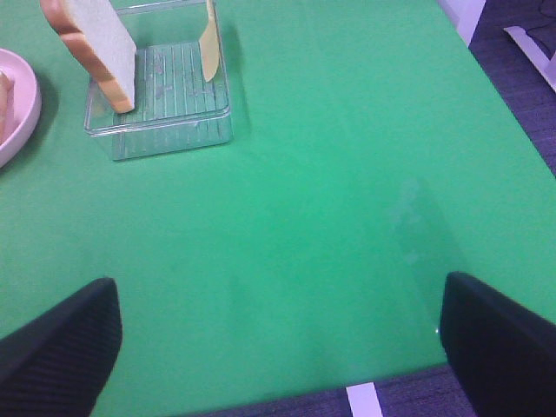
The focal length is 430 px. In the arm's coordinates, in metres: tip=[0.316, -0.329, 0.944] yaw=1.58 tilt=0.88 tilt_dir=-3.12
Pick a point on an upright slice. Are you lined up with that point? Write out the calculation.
Upright slice: at (96, 44)
Where the gripper would land if it went straight down: (276, 386)
Offset right in the picture ≈ -0.163 m
Offset up in the picture ≈ 0.286 m
Picture right, in the arm's axes = (cos(yaw), sin(yaw)) = (cos(1.58), sin(1.58)) = (-0.009, 1.000)
Picture up, in the arm's axes = (-sin(yaw), cos(yaw)) = (-1.000, -0.009)
Move = offset right × picture right + offset up × picture up = -0.163 × (-0.009, 1.000) + 0.286 × (-1.000, -0.009) = (-0.285, -0.166) m
Target = tip + move = (0.316, -0.329) + (-0.285, -0.166) = (0.031, -0.495) m
Length of the move = √((-0.285)² + (-0.166)²) = 0.330 m
Lined up (within 0.02 m)? 0.330 ≥ 0.02, so no
